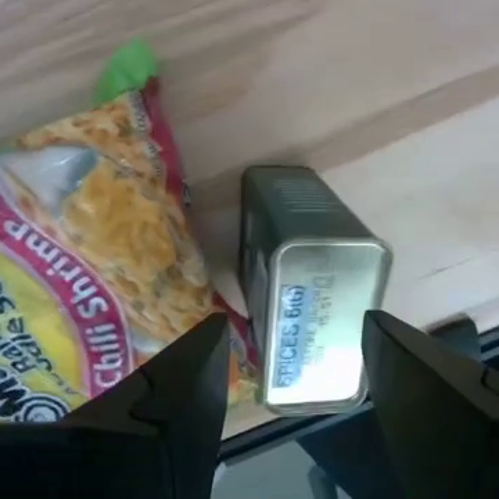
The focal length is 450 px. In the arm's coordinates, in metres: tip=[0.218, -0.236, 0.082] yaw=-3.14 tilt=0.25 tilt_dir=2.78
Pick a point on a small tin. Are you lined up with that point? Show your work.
Small tin: pixel (304, 305)
Spot straight below the gripper: (284, 298)
Gap right in the picture ≈ 0.006 m
Gap up in the picture ≈ -0.003 m
Picture right, in the arm's axes = (cos(yaw), sin(yaw)) = (cos(-3.14), sin(-3.14)) = (-1.000, -0.002)
Picture up, in the arm's axes = (-sin(yaw), cos(yaw)) = (0.002, -1.000)
Move = gap right · picture right + gap up · picture up = 0.006 · (-1.000, -0.002) + (-0.003) · (0.002, -1.000) = (-0.006, 0.003) m
Goal = tip + move = (0.218, -0.236) + (-0.006, 0.003) = (0.212, -0.233) m
Distance to move = √((-0.006)² + 0.003²) = 0.007 m
Lined up (within 0.02 m)? 0.007 < 0.02, so yes
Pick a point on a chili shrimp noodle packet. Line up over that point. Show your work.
Chili shrimp noodle packet: pixel (24, 277)
Spot straight below the gripper: (284, 298)
Gap right in the picture ≈ -0.076 m
Gap up in the picture ≈ -0.005 m, after correcting for the viewing angle (in raw pixels, the point is above the landing spot)
Picture right, in the arm's axes = (cos(yaw), sin(yaw)) = (cos(-3.14), sin(-3.14)) = (-1.000, -0.002)
Picture up, in the arm's axes = (-sin(yaw), cos(yaw)) = (0.002, -1.000)
Move = gap right · picture right + gap up · picture up = -0.076 · (-1.000, -0.002) + (-0.005) · (0.002, -1.000) = (0.076, 0.005) m
Goal = tip + move = (0.218, -0.236) + (0.076, 0.005) = (0.294, -0.231) m
Distance to move = √(0.076² + 0.005²) = 0.076 m
Lined up before the move (within 0.02 m)? 0.076 ≥ 0.02, so no
